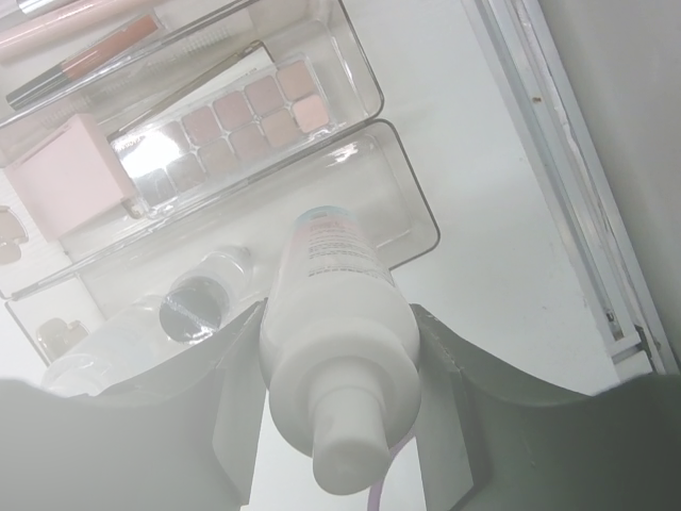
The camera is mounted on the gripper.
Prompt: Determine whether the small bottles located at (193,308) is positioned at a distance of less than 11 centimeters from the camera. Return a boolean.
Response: False

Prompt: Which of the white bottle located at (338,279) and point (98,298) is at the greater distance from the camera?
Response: That would be point (98,298).

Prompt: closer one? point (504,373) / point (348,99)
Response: It looks like point (504,373) is nearer.

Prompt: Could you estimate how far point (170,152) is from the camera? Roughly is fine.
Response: Around 25 centimeters.

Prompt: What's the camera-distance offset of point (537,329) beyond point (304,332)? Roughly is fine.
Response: Looks like 21 centimeters.

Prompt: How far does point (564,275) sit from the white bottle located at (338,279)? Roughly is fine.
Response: I'd say 25 centimeters.

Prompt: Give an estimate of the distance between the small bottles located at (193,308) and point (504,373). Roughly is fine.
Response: They're about 15 centimeters apart.

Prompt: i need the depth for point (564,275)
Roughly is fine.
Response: About 30 centimeters.

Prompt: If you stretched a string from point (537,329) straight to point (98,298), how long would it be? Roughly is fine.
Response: They're about 31 centimeters apart.

